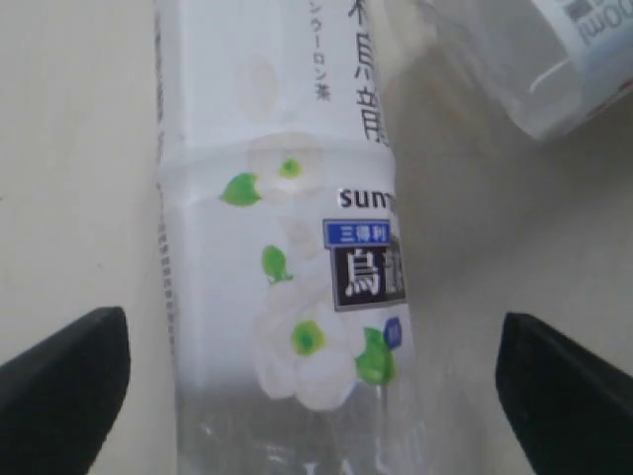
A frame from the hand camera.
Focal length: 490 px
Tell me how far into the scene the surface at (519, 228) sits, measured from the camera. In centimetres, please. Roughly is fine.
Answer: 15 centimetres
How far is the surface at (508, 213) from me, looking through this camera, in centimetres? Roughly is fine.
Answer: 15 centimetres
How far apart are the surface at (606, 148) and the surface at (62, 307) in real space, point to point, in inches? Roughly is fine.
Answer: 8 inches
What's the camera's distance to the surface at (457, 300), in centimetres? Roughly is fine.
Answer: 15 centimetres
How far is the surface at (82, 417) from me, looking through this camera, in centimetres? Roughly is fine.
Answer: 10 centimetres
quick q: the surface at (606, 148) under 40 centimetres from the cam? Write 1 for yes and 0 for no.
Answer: 1
